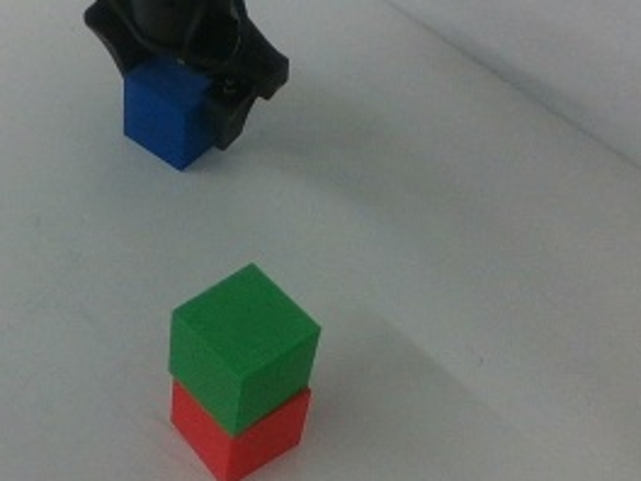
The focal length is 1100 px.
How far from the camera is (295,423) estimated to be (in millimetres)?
552

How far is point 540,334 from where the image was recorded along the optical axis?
25.45 inches

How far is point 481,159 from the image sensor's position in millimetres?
728

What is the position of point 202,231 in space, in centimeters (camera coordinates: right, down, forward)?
(-7.0, -0.5, 65.4)

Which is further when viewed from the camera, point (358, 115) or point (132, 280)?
point (358, 115)

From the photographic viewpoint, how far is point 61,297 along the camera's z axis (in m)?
0.61

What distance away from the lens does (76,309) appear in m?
0.60

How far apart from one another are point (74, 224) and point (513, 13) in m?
0.35

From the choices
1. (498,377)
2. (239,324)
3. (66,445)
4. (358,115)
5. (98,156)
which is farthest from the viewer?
(358,115)

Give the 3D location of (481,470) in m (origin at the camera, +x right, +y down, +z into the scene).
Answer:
(0.084, 0.121, 0.584)

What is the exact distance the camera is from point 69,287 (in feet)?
2.02

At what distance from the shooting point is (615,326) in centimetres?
66.0

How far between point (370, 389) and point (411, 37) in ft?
0.99

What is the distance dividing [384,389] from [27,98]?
30.0 cm

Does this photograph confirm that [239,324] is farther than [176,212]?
No

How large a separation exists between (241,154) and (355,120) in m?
0.09

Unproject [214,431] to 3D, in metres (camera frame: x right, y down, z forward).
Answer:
(-0.051, 0.093, 0.530)

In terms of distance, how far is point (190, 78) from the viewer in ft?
2.17

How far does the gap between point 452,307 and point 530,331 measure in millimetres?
46

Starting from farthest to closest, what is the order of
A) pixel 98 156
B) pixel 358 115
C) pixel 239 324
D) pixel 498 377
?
pixel 358 115
pixel 98 156
pixel 498 377
pixel 239 324

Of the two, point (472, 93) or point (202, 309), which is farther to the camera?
point (472, 93)

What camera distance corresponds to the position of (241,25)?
62.6cm

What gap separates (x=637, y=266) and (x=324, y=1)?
0.29m
